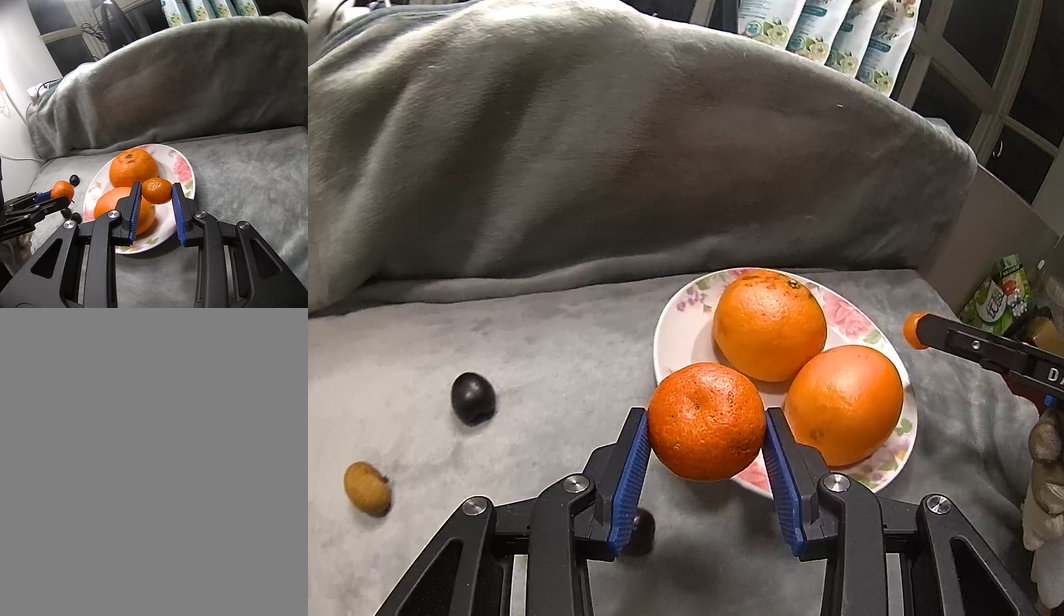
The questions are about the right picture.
<question>What depth does the camera see the dark plum-like fruit near (473, 399) at in inches?</question>
<answer>Its depth is about 6 inches.</answer>
<question>farther from camera: the green packet near (996, 297) than the mandarin near (706, 420)? (Y/N)</question>
<answer>Y.</answer>
<question>Point (977, 150) closer than point (804, 106)? (Y/N)</question>
<answer>N.</answer>
<question>Point (514, 548) or point (782, 79), farther from camera?</question>
<answer>Point (782, 79) sits farther back.</answer>
<question>Say the depth of point (937, 465). Give it in inches.</question>
<answer>The camera is 7 inches from point (937, 465).</answer>
<question>From this vantage point, how far off is point (892, 189) in inches?</question>
<answer>About 12 inches from the camera.</answer>
<question>Calculate the distance from the mandarin near (706, 420) to the green packet near (996, 297). Give it in inches.</question>
<answer>Estimated: 30 inches.</answer>
<question>Q: distance between point (836, 365) and the dark plum-like fruit near (473, 399) in inches?</question>
<answer>About 8 inches, straight-line.</answer>
